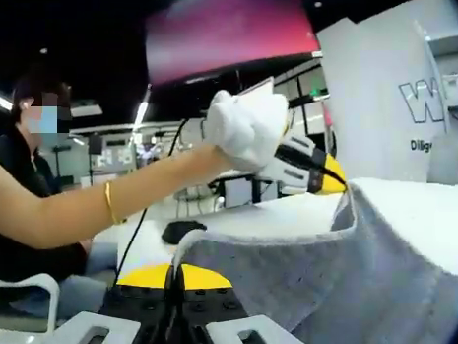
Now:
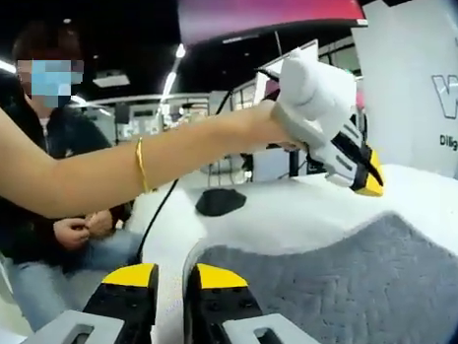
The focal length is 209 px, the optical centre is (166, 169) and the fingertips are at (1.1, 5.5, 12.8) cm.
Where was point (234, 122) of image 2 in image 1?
[184, 160]
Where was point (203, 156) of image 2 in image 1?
[163, 190]
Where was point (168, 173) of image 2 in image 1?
[133, 208]
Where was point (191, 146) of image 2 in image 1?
[151, 182]
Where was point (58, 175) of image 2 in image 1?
[44, 212]
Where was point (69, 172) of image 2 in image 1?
[52, 208]
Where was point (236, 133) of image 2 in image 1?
[189, 168]
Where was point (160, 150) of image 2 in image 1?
[125, 188]
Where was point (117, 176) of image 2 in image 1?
[91, 212]
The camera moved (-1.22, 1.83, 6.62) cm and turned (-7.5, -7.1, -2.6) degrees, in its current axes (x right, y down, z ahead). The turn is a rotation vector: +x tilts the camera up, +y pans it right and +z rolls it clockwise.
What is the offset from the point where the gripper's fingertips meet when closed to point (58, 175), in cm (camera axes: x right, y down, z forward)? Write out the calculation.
Match in image 1: (44, 212)
Lens distortion: too large to triangulate
Depth ≈ 22.3 cm
Right of the camera ≈ -12.8 cm
Down from the camera ≈ 0.7 cm
Offset = (right, down, depth) − fingertips = (-12.8, 0.7, 22.3) − (1.1, 5.5, 12.8) = (-13.9, -4.8, 9.5) cm
Between the fingers? no
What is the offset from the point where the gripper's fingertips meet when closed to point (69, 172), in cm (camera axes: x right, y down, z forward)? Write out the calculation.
Match in image 1: (52, 208)
Lens distortion: too large to triangulate
Depth ≈ 22.4 cm
Right of the camera ≈ -11.3 cm
Down from the camera ≈ 0.2 cm
Offset = (right, down, depth) − fingertips = (-11.3, 0.2, 22.4) − (1.1, 5.5, 12.8) = (-12.4, -5.3, 9.6) cm
Between the fingers? no
